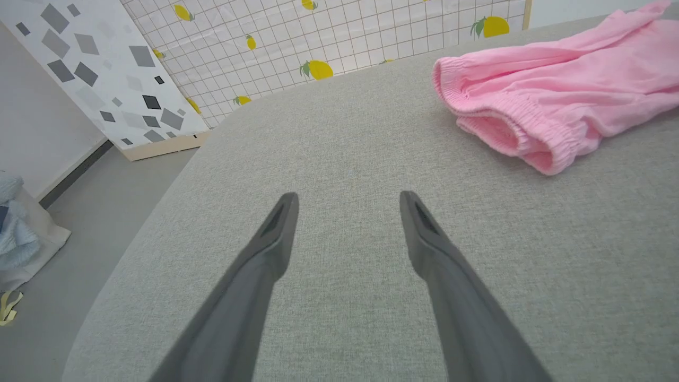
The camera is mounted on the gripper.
- Work out how far the white grid at (344, 36) is from the camera's viewpoint.
- 863 mm
- what is distance of the point at (528, 292) to the camera
- 148 mm
- distance camera the point at (457, 218)
- 189 mm
